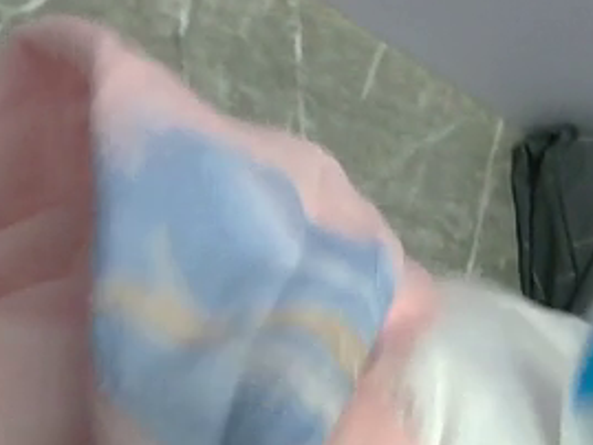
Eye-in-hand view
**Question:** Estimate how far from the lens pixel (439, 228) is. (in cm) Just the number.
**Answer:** 69.5

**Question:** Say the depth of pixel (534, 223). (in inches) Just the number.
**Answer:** 29.8

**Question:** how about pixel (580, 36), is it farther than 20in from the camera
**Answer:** Yes.

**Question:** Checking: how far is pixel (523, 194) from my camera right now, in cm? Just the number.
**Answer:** 77.5

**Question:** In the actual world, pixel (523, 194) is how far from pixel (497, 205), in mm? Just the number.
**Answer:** 31

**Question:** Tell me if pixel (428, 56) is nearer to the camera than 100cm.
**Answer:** Yes.

